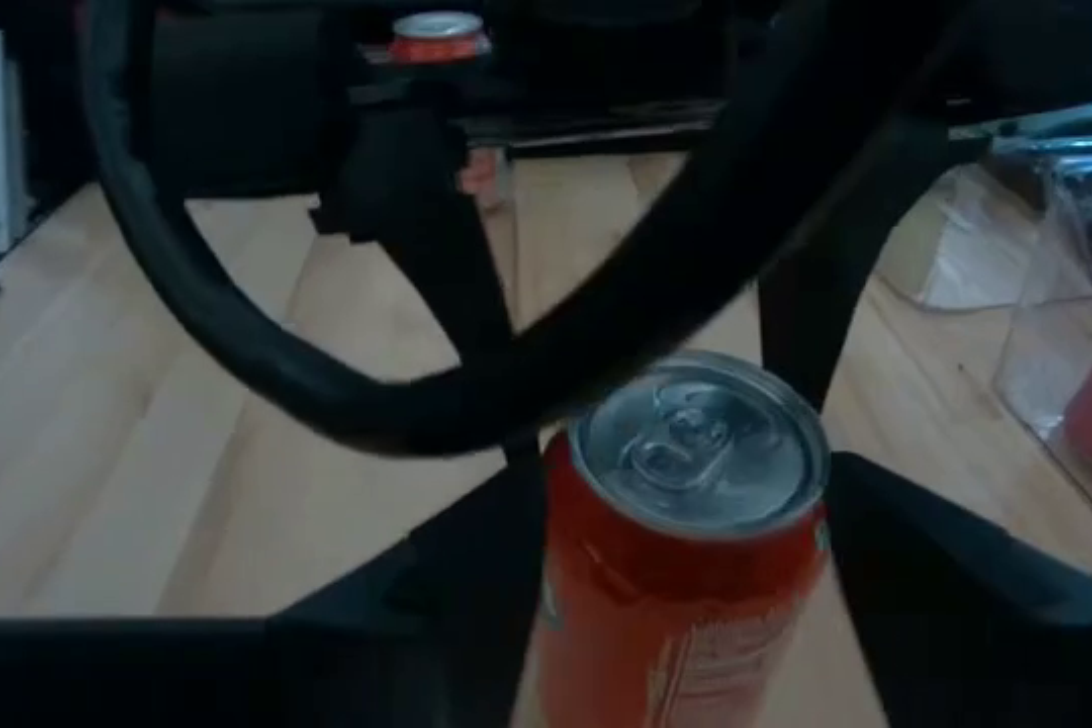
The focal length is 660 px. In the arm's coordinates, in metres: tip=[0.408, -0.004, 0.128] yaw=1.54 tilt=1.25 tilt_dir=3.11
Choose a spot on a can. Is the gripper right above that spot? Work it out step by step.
Can: at (688, 468)
Spot straight below the gripper: (668, 535)
Gap right in the picture ~ 0.005 m
Gap up in the picture ~ 0.017 m
Picture right, in the arm's axes = (cos(yaw), sin(yaw)) = (cos(1.54), sin(1.54)) = (0.031, 1.000)
Picture up, in the arm's axes = (-sin(yaw), cos(yaw)) = (-1.000, 0.031)
Move = gap right * picture right + gap up * picture up = 0.005 * (0.031, 1.000) + 0.017 * (-1.000, 0.031) = (-0.017, 0.006) m
New position = tip + move = (0.408, -0.004) + (-0.017, 0.006) = (0.391, 0.002) m
Length of the move = sqrt((-0.017)**2 + 0.006**2) = 0.018 m
Lined up (within 0.02 m)? 0.018 < 0.02, so yes
